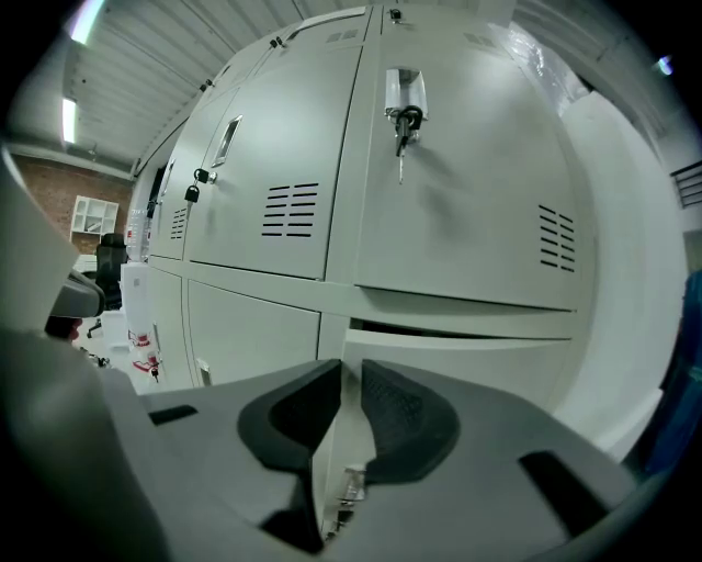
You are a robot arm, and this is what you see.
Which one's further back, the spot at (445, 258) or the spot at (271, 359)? the spot at (271, 359)
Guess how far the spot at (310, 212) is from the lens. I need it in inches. 6.3in
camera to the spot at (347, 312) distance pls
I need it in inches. 6.0in
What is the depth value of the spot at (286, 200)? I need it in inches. 6.6in
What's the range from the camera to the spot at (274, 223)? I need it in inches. 6.7in
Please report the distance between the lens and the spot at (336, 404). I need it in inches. 4.0in
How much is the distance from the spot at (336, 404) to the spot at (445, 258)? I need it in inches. 5.4in
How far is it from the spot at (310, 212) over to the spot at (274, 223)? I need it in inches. 1.8in
